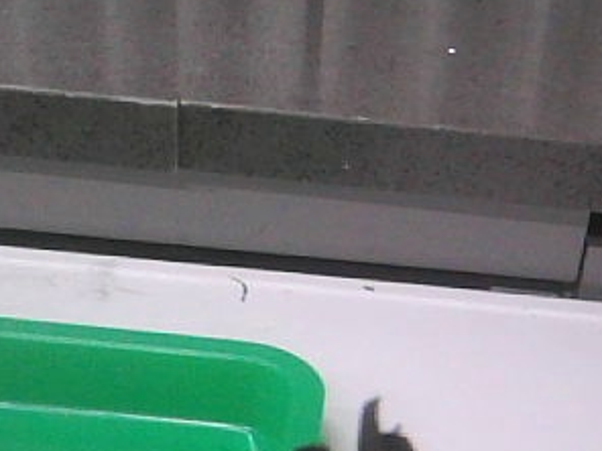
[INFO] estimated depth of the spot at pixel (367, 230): 56 cm
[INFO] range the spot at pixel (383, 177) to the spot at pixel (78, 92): 17 cm
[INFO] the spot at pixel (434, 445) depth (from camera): 43 cm
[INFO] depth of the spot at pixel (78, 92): 53 cm
